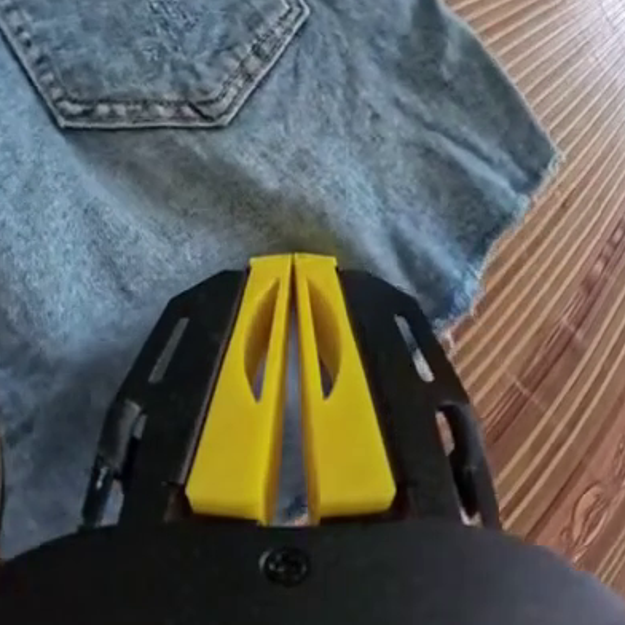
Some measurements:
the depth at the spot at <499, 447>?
0.33 m
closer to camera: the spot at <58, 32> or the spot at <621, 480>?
the spot at <58, 32>
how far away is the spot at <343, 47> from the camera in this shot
0.25 m
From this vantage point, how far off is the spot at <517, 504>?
0.33 m
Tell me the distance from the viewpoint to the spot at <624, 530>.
0.38 m
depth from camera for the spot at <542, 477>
0.34 m
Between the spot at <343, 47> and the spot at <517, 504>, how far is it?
0.37 m
